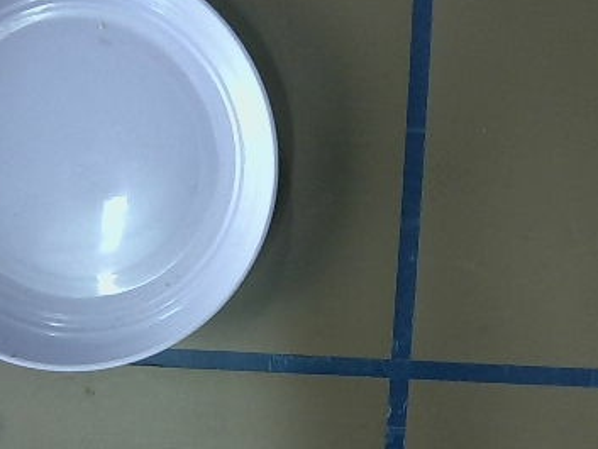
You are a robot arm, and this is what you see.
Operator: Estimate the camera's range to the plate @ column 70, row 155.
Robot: Around 390 mm.
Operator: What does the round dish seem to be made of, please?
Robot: It seems to be made of a smooth, glossy material such as plastic or ceramic.
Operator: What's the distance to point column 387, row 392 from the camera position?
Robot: About 410 mm from the camera.
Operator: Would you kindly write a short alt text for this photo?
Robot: An empty, shiny round dish sits at the left of a brownish surface marked with crossing lines.
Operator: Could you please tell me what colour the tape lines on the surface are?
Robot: The tape lines are dark blue.
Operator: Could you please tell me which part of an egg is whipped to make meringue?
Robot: The egg white.
